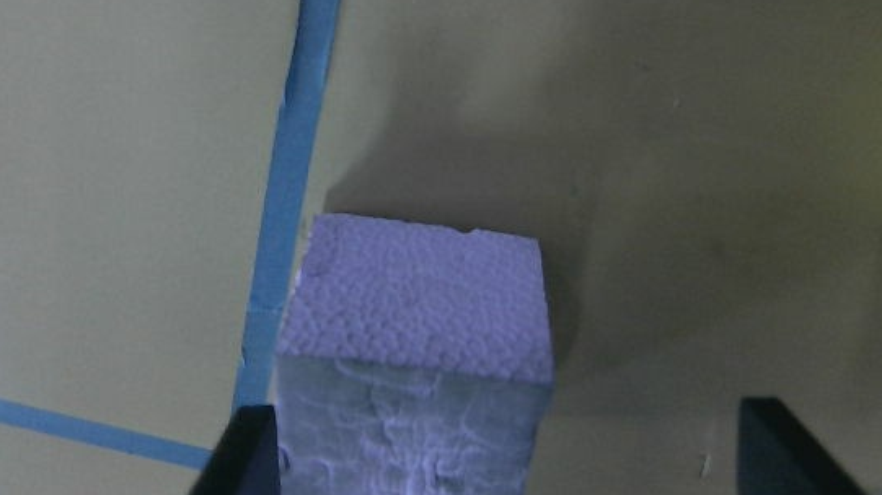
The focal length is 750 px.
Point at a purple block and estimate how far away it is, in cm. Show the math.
Position in the image: (396, 293)
Edge pixels: (297, 282), (547, 311)
Span in pixels = sqrt((547 - 297)^2 + (311 - 282)^2) = 252 px
Physical span ≈ 5.7 cm
Distance from the camera = focal length * physical span / span in pixels = 750 * 5.7 / 252 = 17.0 cm
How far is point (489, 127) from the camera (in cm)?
19.0
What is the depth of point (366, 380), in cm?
15.0
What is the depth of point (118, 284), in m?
0.22
